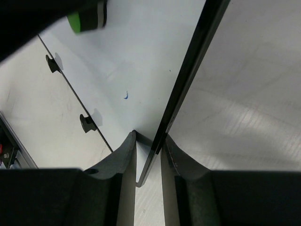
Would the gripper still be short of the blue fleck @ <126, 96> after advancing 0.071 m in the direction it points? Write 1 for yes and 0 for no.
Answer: 0
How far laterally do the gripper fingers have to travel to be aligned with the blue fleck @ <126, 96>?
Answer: left: 0.02 m
